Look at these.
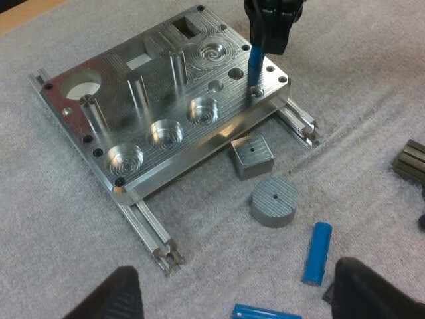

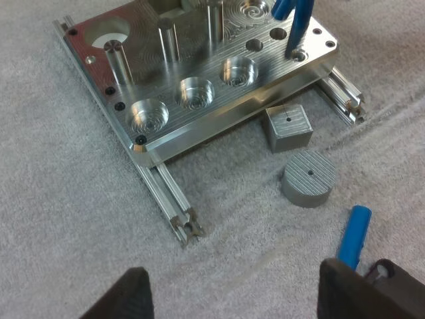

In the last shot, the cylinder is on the left.
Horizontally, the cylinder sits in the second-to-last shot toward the right.
